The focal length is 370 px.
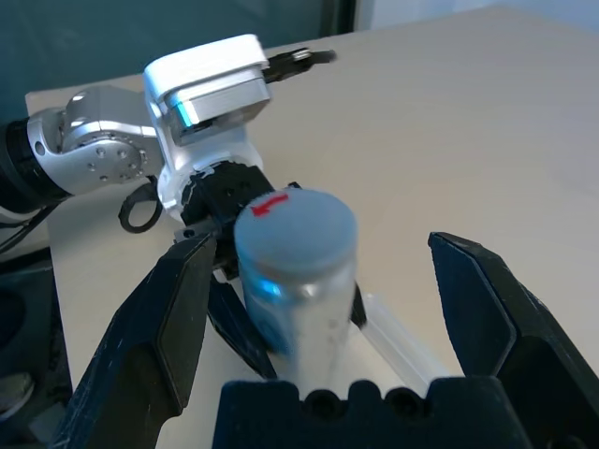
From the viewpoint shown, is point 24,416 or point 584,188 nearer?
point 584,188

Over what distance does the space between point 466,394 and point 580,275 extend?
1.188ft

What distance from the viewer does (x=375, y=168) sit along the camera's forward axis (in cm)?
45.3

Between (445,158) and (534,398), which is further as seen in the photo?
(445,158)

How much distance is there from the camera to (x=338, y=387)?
10.36 inches

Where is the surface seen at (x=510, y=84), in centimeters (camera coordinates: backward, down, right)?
(-62.3, -23.9, 36.7)

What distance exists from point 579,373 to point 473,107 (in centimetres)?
58.4

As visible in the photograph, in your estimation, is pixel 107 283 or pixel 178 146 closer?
pixel 178 146

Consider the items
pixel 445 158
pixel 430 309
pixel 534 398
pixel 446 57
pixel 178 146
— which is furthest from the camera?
pixel 446 57

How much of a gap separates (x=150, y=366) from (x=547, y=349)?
3.26 inches

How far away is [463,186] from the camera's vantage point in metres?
0.428

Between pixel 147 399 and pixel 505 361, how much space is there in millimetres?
78

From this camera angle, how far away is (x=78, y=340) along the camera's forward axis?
0.929 feet

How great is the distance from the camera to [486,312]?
0.088 meters

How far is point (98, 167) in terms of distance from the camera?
24.4 cm

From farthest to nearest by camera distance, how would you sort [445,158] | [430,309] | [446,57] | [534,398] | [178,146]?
[446,57], [445,158], [430,309], [178,146], [534,398]

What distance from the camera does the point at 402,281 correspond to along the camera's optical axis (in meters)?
0.333

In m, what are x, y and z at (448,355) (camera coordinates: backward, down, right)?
(-0.282, 0.101, 0.118)

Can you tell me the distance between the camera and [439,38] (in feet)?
2.581

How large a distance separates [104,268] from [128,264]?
0.071 feet

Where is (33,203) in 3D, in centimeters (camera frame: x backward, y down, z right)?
(-25.3, -1.5, -18.2)

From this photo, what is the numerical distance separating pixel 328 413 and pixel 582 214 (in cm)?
45.0

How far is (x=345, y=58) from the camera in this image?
706mm
